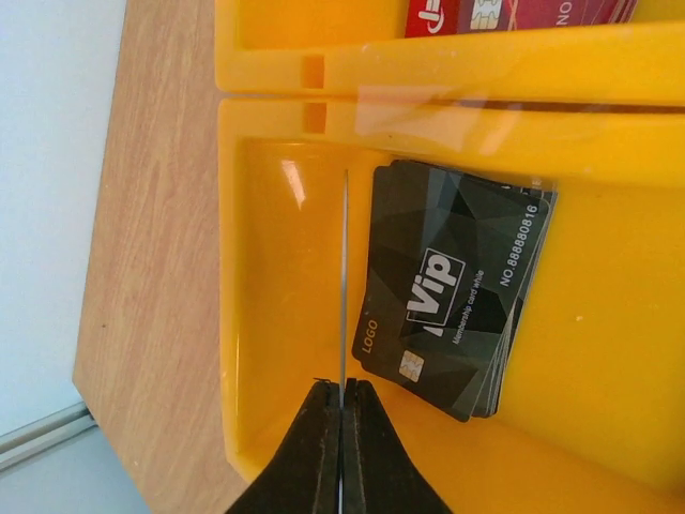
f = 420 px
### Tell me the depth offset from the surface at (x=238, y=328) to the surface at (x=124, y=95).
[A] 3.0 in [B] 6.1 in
[B] 6.1 in

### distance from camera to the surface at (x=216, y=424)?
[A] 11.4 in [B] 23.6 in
[A] 11.4 in

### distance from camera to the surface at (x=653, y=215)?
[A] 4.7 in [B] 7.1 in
[A] 4.7 in

